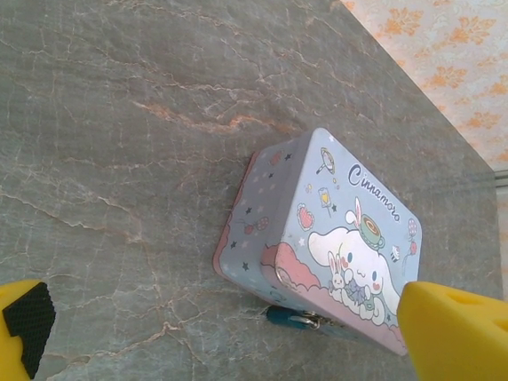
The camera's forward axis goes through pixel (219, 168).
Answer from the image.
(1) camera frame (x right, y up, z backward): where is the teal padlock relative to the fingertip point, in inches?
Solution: (2.2, -3.5, -7.7)
